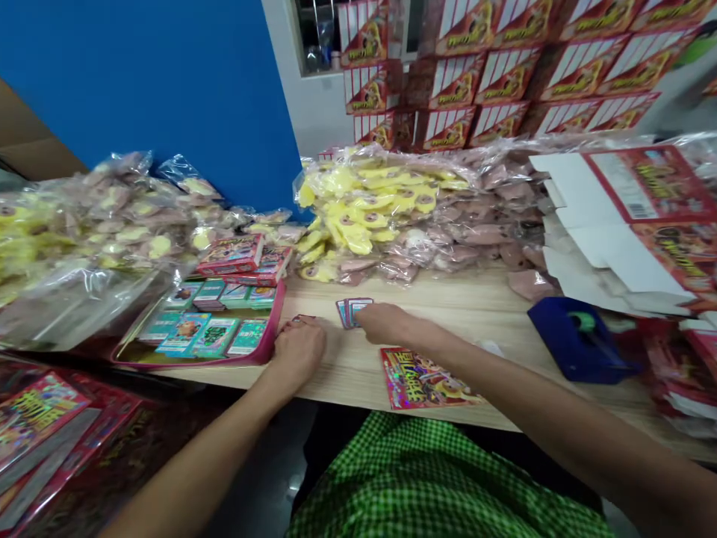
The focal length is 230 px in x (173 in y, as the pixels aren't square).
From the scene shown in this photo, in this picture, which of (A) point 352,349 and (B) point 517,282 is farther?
(B) point 517,282

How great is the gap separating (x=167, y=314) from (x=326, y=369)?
0.36m

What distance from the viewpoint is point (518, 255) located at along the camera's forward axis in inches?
22.73

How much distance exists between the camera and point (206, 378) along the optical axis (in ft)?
1.20

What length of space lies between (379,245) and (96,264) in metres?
0.69

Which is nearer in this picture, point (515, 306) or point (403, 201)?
point (515, 306)

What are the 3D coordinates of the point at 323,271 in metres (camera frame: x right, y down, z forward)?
(-0.087, 0.008, 0.558)

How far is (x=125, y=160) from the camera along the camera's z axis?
0.51 meters

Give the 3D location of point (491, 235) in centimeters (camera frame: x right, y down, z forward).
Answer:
(30.2, -10.1, 56.4)

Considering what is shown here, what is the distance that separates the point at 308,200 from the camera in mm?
549

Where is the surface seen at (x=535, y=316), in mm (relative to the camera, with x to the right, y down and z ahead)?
(319, 114, 451)

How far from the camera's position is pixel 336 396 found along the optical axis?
34.5 cm

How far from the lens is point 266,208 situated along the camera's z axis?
62.1 centimetres

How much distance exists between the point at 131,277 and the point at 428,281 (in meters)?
0.74

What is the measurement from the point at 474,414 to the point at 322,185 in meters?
0.60

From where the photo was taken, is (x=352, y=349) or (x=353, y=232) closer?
(x=352, y=349)

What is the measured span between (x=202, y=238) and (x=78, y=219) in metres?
0.30

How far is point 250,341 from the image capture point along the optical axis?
39.1 centimetres

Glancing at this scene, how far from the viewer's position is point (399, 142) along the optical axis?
1156 mm

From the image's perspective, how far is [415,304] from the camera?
0.54 meters

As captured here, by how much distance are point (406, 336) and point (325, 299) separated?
255mm
